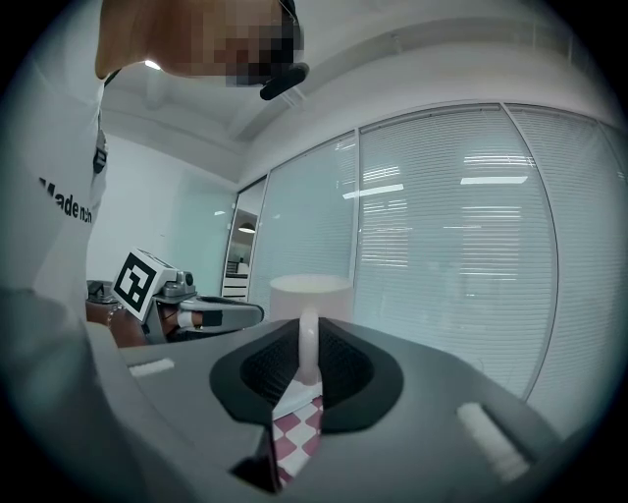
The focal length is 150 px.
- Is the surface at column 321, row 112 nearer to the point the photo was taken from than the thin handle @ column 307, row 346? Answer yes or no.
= no
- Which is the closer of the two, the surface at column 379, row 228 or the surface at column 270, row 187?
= surface at column 379, row 228
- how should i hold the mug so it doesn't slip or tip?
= grip it firmly by the handle and keep it upright as you move it.
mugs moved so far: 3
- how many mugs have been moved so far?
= 3 mugs
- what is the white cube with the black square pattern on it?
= it looks like a tracking marker cube attached to another gripper device.
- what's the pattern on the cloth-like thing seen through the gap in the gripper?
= pink and white checks
